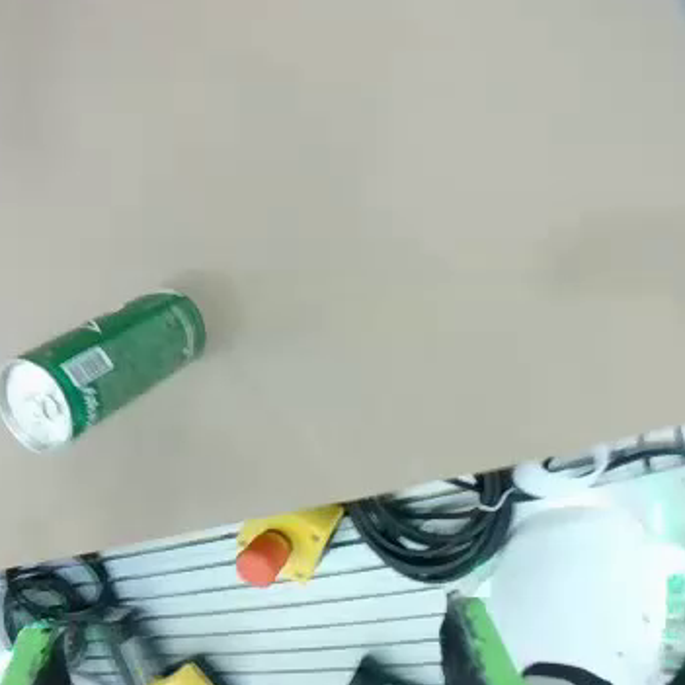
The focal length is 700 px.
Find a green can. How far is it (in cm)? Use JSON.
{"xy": [65, 385], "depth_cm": 33.3}
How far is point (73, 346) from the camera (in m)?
0.35
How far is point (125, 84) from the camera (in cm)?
38.5
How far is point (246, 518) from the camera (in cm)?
50.0
